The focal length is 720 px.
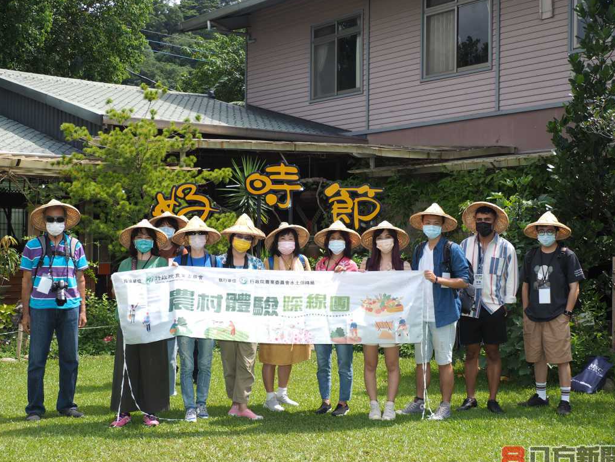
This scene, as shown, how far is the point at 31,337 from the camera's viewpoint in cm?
694

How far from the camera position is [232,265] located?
7.03 meters

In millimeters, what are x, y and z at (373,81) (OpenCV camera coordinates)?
(1464, -3300, 15994)

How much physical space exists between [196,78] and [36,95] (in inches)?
755

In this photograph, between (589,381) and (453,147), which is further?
(453,147)

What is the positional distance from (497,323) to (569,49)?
7602 mm

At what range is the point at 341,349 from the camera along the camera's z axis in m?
6.95

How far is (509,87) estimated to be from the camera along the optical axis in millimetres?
13771

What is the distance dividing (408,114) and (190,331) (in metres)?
9.88

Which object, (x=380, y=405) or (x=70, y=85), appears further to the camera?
(x=70, y=85)

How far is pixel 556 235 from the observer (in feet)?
24.6

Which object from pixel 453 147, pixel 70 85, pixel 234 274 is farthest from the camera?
pixel 70 85

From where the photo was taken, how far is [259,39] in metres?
18.6

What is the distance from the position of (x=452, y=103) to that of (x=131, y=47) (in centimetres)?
1909

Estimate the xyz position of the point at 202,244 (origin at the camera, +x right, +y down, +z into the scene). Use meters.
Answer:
(-1.02, 0.13, 7.01)

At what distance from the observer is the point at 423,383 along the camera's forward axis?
23.1 feet

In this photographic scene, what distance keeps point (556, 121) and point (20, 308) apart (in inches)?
336

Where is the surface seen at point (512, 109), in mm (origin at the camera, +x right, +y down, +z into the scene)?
(3874, -2302, 13691)

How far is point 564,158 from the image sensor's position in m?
9.30

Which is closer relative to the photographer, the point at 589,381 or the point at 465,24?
the point at 589,381

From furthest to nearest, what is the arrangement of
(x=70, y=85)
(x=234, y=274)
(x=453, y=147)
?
1. (x=70, y=85)
2. (x=453, y=147)
3. (x=234, y=274)

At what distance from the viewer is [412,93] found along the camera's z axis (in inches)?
603

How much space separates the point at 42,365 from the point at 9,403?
108cm
